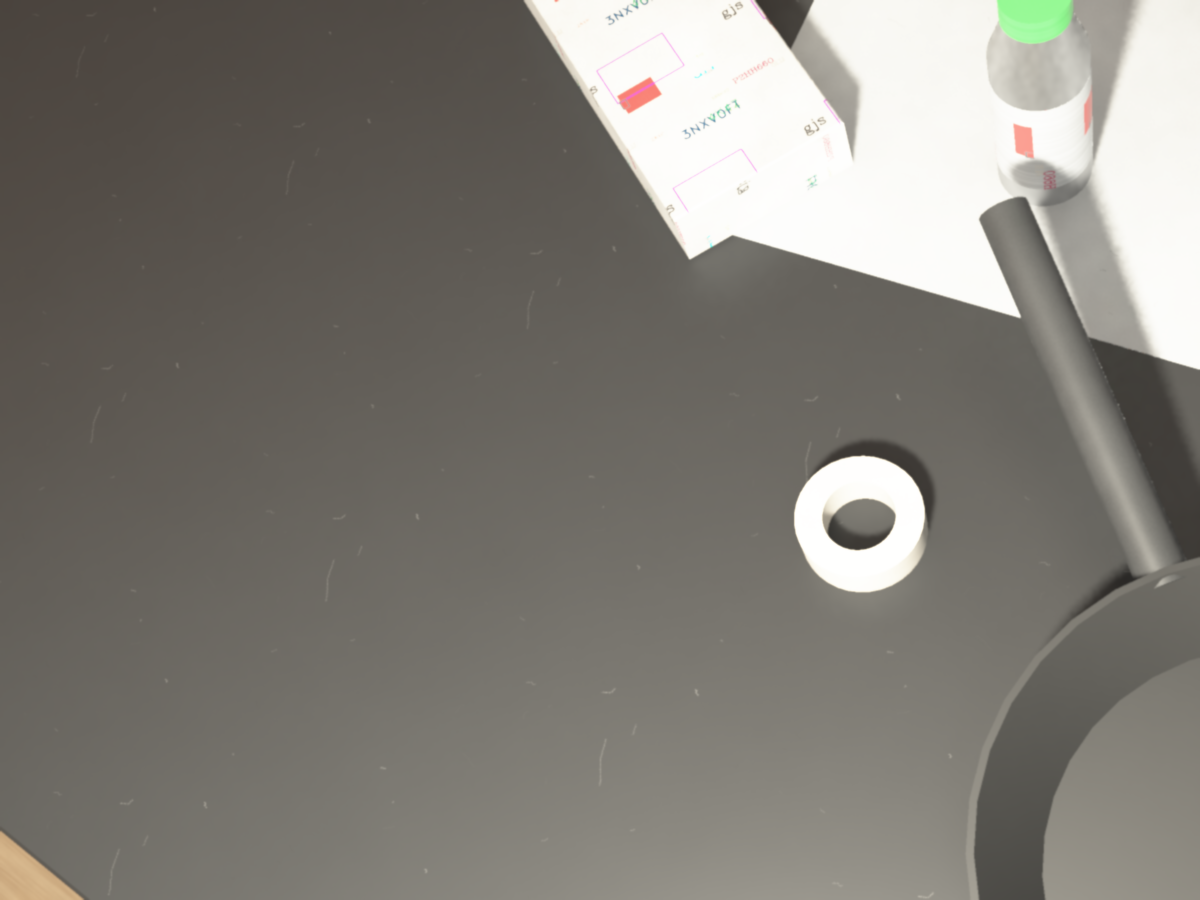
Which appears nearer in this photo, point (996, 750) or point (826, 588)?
point (996, 750)

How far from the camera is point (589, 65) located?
3.028ft

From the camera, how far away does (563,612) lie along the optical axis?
85.2 cm

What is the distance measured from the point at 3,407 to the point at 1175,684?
58.4 centimetres

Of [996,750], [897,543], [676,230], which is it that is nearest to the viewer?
[996,750]

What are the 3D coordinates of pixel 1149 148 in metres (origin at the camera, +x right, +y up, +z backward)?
(0.251, 0.138, -0.874)

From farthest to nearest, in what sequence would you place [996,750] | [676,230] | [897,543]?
[676,230] → [897,543] → [996,750]

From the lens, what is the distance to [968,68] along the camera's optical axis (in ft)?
3.00

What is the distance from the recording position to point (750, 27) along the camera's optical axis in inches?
35.79

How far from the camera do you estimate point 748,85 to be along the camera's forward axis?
89.6cm

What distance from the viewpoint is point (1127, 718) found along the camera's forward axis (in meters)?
0.77

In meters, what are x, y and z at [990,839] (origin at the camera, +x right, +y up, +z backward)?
(0.149, -0.149, -0.732)

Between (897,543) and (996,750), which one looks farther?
(897,543)

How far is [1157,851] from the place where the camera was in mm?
746

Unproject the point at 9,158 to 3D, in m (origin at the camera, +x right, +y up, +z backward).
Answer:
(-0.321, 0.158, -1.038)

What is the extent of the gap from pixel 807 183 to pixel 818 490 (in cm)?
16.3

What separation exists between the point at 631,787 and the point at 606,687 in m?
0.05

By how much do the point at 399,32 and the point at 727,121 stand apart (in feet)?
0.70

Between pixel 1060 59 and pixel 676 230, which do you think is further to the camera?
pixel 676 230

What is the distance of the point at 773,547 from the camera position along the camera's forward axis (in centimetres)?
84.0

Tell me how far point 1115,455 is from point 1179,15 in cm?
25.6

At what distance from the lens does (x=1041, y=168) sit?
0.85 metres

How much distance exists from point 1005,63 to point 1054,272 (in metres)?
0.09
